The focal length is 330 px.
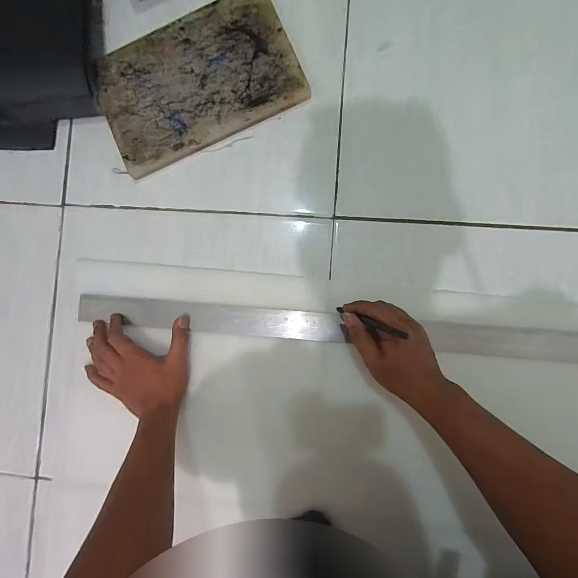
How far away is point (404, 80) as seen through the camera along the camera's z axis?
453 mm

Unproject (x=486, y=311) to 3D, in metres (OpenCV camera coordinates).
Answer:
(0.258, 0.030, 0.430)

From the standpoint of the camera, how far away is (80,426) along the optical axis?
462 millimetres

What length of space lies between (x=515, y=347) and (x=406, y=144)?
305mm

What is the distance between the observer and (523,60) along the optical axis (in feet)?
1.491

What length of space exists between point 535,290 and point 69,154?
688 mm

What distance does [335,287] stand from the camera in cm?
44.9

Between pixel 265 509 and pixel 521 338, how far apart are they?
405 mm

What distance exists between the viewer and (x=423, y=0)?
46.7 centimetres

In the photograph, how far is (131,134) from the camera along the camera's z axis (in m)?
0.457

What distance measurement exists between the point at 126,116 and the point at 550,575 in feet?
2.185

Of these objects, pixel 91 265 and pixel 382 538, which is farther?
pixel 91 265

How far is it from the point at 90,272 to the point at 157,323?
128mm

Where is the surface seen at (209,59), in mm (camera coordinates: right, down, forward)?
(-111, -318, 456)

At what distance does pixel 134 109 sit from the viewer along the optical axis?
0.459 meters

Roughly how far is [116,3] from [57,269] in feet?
1.339

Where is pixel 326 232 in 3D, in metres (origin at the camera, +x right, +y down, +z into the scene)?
(0.052, -0.078, 0.455)

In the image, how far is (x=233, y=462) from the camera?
0.434m

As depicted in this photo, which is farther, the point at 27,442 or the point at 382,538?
the point at 27,442

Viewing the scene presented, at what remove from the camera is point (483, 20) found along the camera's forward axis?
465 mm
